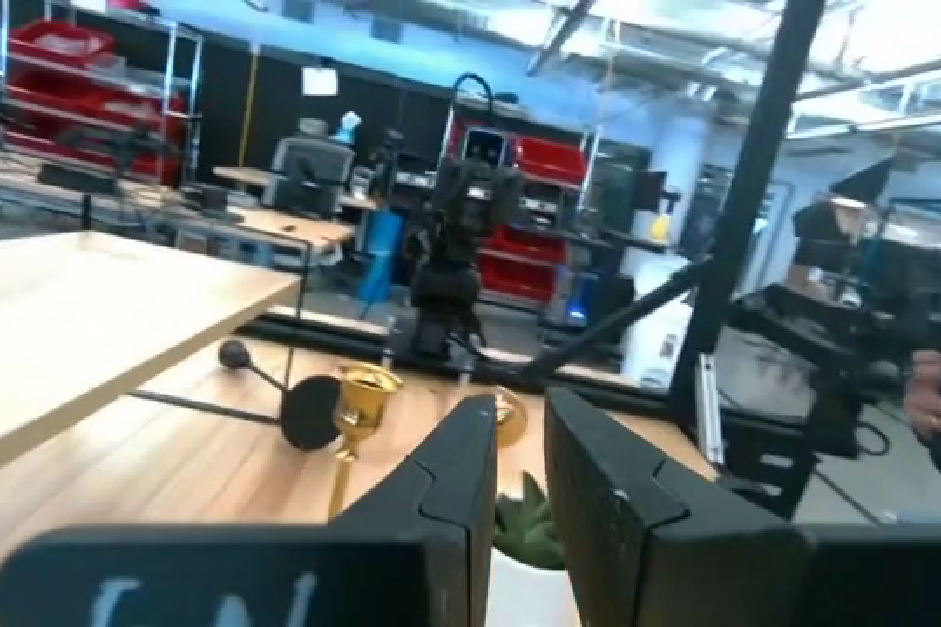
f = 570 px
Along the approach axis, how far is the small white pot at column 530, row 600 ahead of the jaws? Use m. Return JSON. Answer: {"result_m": 0.137}
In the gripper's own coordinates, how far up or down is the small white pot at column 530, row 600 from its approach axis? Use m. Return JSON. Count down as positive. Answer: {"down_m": 0.191}
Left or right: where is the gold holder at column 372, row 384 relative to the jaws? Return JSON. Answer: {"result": "left"}
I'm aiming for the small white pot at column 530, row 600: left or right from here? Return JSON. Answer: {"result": "right"}
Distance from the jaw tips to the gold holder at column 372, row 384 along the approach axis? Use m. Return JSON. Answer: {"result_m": 0.150}
